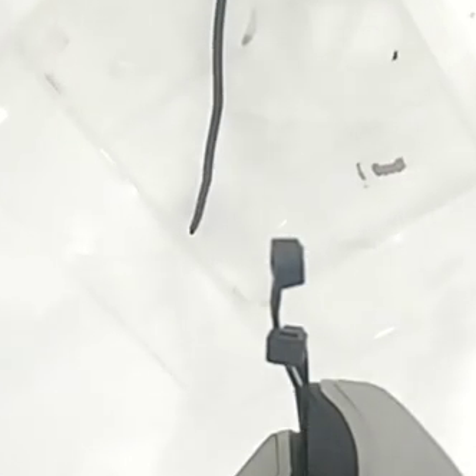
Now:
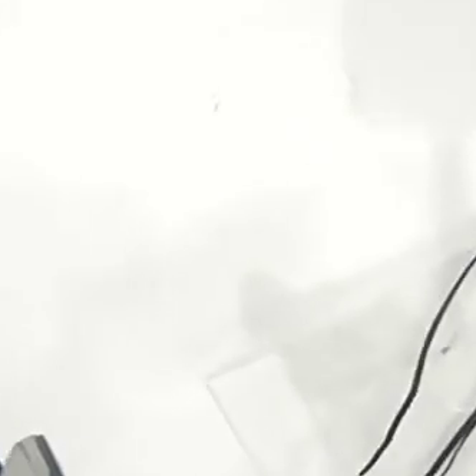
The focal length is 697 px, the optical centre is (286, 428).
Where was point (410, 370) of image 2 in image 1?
[208, 75]
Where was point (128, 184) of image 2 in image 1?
out of view
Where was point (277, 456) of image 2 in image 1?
[95, 232]
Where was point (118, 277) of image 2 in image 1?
out of view
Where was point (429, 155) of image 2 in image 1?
out of view
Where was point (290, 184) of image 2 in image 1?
out of view
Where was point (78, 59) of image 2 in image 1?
out of view
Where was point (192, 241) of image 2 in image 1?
out of view
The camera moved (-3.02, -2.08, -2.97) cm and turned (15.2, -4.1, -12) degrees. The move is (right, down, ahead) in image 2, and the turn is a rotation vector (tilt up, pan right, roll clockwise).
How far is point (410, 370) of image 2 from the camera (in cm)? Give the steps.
In image 1: (208, 75)
Lens distortion: too large to triangulate
Depth by eye ≈ 20.8 cm
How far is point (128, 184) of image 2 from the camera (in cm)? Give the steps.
In image 1: out of view, so can't triangulate
Depth by eye ≈ 21.3 cm
